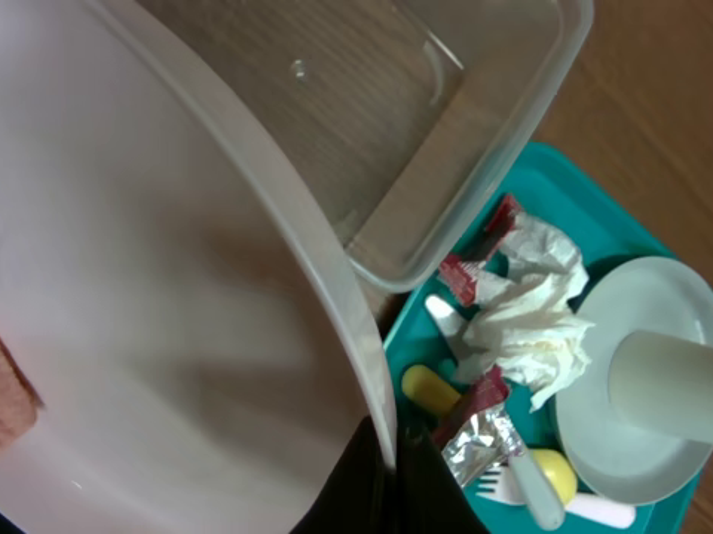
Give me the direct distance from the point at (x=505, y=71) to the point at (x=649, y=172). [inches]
7.6 inches
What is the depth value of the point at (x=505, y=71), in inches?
10.3 inches
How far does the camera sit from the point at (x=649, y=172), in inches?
14.7 inches
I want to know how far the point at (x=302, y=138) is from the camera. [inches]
11.2 inches
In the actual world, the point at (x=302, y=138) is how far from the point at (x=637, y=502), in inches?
14.0 inches
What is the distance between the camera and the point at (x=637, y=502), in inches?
13.6 inches
